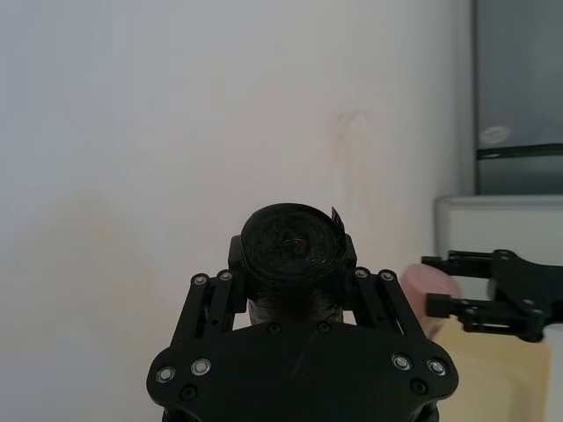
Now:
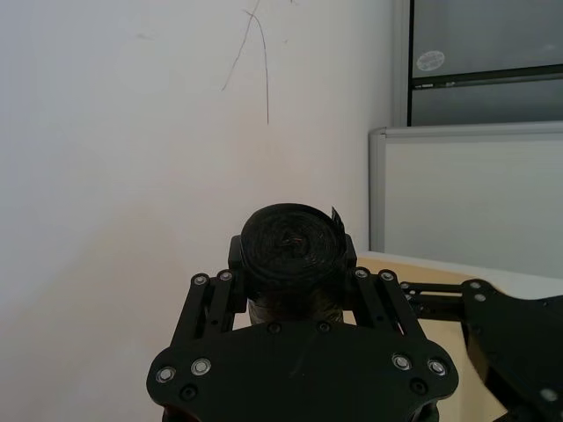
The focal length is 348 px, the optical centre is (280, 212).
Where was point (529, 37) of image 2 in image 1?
out of view
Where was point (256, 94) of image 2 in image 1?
[336, 194]
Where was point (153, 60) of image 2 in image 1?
[276, 190]
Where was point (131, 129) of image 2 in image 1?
hidden
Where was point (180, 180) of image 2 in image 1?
hidden
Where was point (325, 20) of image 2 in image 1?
[389, 127]
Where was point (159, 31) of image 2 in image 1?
[280, 172]
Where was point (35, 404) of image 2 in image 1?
hidden
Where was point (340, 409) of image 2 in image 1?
on the gripper
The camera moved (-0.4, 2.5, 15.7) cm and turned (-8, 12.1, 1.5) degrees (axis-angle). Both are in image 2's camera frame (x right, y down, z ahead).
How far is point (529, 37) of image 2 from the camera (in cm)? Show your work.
Same point in image 1: out of view, so can't triangulate
Depth: about 92.6 cm
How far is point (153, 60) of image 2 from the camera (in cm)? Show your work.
Same point in image 1: (276, 190)
Lens distortion: small
Without the rotation = (276, 190) rotated by (8, -12.1, -1.5) degrees = (199, 140)
Disparity in y = 140 - 60 = 80 px
Pixels from centre = 140 - 212 = -72 px
Depth = (focal length * move down - pixels from centre * move ahead) / disparity = (348 * 2.5 - (-72) * 15.7) / 80 = (870 - (-1130.4)) / 80 = 2000.4 / 80 = 25.0 cm
